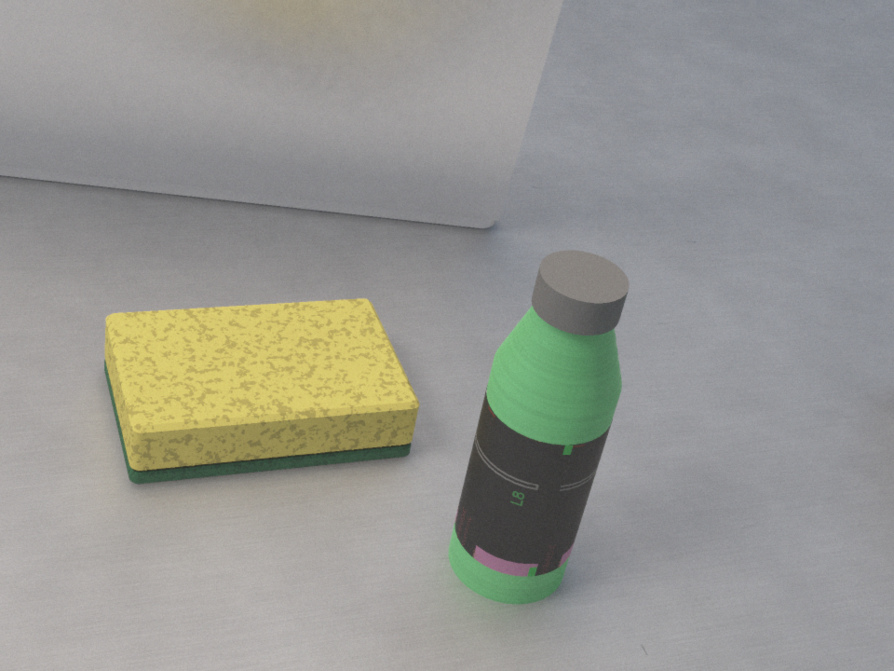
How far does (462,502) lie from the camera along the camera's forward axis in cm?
51.2

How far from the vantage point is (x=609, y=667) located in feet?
1.640

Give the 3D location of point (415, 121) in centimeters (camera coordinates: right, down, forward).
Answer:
(-1.5, -10.2, 66.5)

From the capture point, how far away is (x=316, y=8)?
2.014 feet

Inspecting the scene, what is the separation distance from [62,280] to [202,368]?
116 millimetres

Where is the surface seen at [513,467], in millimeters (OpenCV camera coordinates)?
(23, 45, 480)

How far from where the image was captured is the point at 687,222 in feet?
2.510

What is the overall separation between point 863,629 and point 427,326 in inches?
9.17

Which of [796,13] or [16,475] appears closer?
[16,475]

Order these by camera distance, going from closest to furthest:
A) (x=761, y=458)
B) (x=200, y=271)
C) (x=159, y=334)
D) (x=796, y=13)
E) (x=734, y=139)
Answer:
(x=159, y=334) < (x=761, y=458) < (x=200, y=271) < (x=734, y=139) < (x=796, y=13)

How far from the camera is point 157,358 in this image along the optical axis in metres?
0.550

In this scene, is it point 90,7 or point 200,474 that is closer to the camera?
point 200,474

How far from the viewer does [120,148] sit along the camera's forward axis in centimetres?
67.3

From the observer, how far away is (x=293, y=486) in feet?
1.794

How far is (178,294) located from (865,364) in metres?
0.332

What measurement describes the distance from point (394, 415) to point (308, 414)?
35 mm

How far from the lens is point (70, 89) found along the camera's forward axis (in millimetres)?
645
